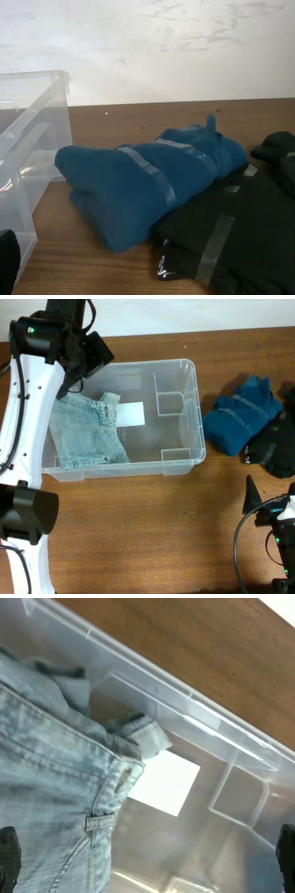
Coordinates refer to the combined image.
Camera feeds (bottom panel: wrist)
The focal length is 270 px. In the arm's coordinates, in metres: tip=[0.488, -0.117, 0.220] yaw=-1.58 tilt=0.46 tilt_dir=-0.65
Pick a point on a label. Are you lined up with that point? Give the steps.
Label: at (162, 782)
Going straight down, the gripper lands at: (94, 758)
Offset right in the picture ~ 0.083 m
Offset up in the picture ~ -0.033 m
Picture right, in the arm's axes = (cos(yaw), sin(yaw)) = (cos(-1.58), sin(-1.58)) = (-0.009, -1.000)
Picture up, in the arm's axes = (-sin(yaw), cos(yaw)) = (1.000, -0.009)
Move = offset right * picture right + offset up * picture up = 0.083 * (-0.009, -1.000) + (-0.033) * (1.000, -0.009) = (-0.034, -0.083) m
Goal = tip + move = (0.488, -0.117) + (-0.034, -0.083) = (0.454, -0.200) m
Length of the move = sqrt((-0.034)**2 + (-0.083)**2) = 0.090 m
Lined up (within 0.02 m)? 0.090 >= 0.02, so no
